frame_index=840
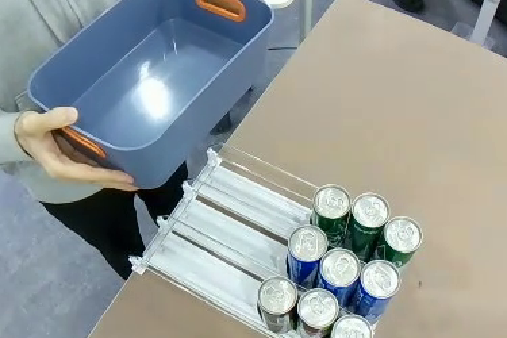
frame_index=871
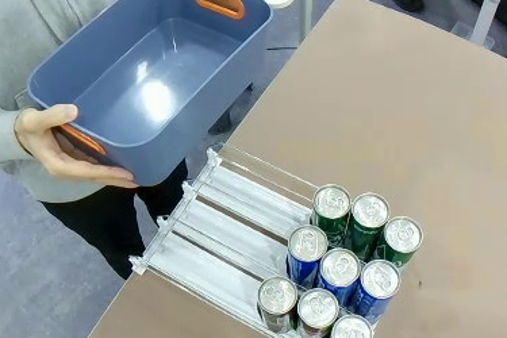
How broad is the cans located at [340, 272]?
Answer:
About 5.6 centimeters across.
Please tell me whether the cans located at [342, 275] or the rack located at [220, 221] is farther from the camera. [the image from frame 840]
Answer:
It's the rack.
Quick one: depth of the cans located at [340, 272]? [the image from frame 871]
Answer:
It's roughly 60.2 centimeters from the lens.
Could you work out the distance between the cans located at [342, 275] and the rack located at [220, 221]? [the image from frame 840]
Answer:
About 26.3 centimeters.
